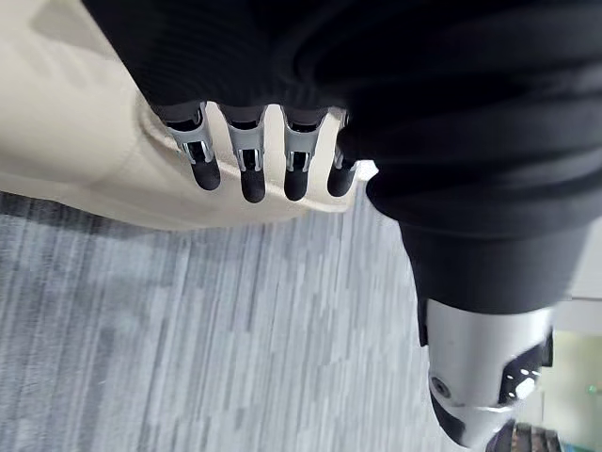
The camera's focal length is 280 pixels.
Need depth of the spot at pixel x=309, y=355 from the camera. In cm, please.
It's roughly 109.1 cm from the lens.
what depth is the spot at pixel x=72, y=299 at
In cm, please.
About 53.3 cm.
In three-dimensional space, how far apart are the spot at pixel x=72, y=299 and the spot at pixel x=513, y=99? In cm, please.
69.6 cm
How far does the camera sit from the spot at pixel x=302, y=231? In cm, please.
105.6 cm or so.
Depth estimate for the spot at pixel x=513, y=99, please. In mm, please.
Roughly 50 mm from the viewpoint.
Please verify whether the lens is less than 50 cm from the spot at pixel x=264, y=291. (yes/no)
No.
